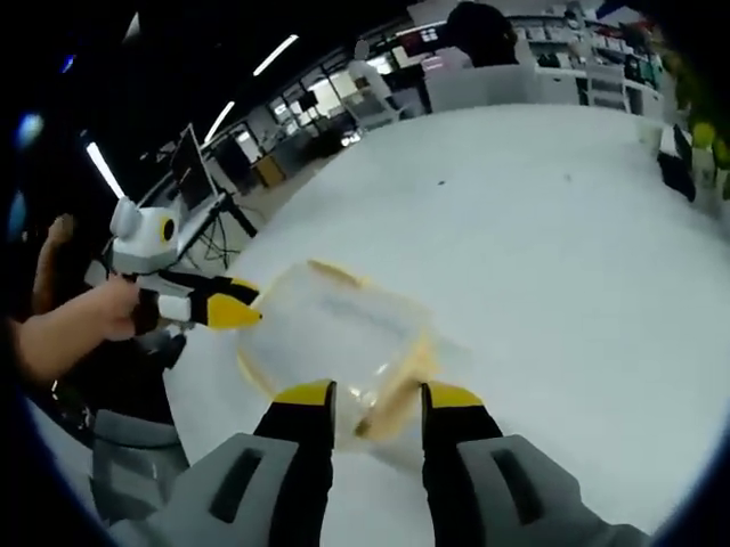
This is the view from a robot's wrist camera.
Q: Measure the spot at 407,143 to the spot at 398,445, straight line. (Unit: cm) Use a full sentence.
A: The spot at 407,143 and the spot at 398,445 are 67.3 centimeters apart.
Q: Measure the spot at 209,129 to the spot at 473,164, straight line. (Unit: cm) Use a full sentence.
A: The spot at 209,129 and the spot at 473,164 are 638.4 centimeters apart.
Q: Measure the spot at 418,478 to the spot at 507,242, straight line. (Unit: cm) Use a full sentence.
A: The spot at 418,478 and the spot at 507,242 are 23.8 centimeters apart.
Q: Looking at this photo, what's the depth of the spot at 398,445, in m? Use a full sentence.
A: The spot at 398,445 is at a depth of 0.151 meters.
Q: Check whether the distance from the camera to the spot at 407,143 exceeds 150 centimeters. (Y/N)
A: N.
